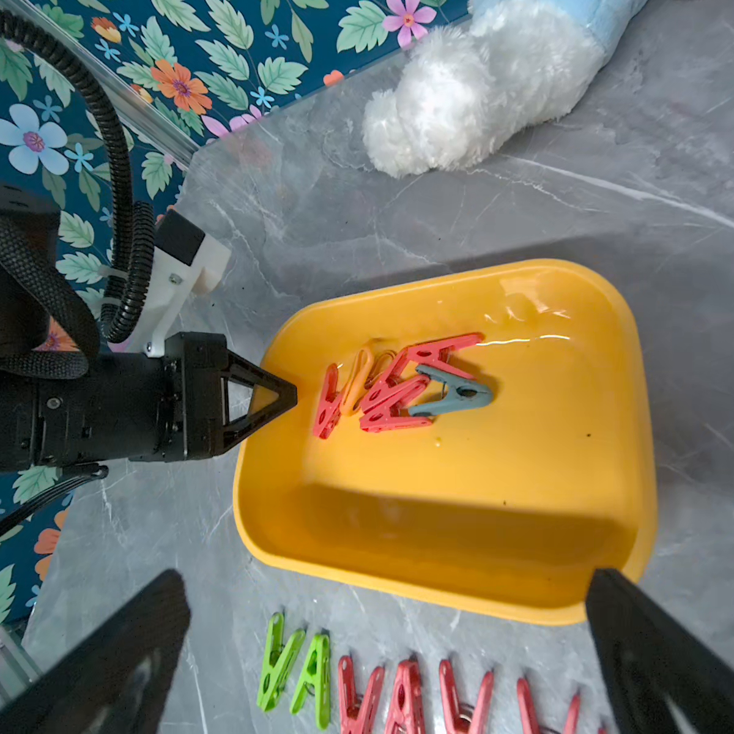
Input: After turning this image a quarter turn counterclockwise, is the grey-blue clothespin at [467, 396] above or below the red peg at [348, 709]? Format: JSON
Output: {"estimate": "above"}
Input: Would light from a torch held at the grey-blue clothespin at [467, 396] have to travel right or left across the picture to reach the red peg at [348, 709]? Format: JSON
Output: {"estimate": "left"}
